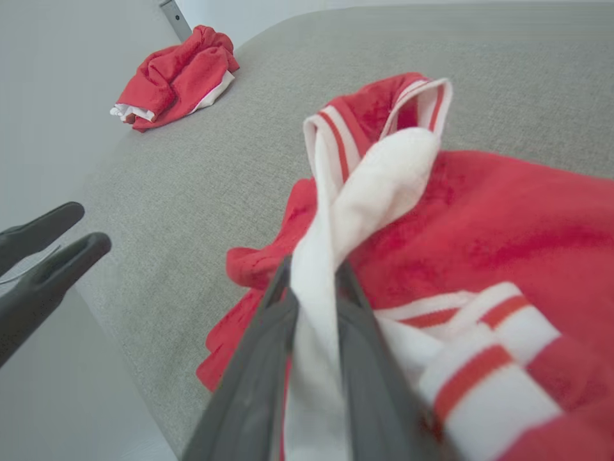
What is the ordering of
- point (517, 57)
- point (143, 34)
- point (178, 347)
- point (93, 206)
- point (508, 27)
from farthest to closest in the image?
point (143, 34) > point (93, 206) > point (508, 27) > point (517, 57) > point (178, 347)

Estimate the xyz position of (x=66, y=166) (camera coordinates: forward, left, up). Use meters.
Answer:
(0.890, 0.650, 0.174)

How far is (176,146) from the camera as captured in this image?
0.330 m

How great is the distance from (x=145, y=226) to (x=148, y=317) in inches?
3.55

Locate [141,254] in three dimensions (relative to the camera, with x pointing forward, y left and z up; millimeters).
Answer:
(260, 133, -20)

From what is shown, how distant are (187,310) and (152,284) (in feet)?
0.161

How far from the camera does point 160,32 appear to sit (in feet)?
3.030

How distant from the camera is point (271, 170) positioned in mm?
237

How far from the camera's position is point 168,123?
37.6 centimetres

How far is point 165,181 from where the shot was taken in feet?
0.986

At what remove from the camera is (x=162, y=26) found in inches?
36.28

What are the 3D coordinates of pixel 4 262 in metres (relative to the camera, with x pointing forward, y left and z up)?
(0.162, 0.154, -0.016)

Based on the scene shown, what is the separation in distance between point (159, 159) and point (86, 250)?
218mm

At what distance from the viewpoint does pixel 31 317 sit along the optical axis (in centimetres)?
12.4

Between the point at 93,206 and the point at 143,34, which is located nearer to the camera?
the point at 93,206

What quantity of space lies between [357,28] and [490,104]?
0.227 metres

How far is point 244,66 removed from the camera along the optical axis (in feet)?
1.317

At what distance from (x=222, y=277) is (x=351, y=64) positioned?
0.224 m

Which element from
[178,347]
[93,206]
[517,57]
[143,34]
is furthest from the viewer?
[143,34]

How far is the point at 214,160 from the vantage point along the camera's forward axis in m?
0.281

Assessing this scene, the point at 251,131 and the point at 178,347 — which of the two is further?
the point at 251,131

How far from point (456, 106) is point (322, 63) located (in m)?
0.165

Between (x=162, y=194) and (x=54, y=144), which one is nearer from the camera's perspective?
(x=162, y=194)
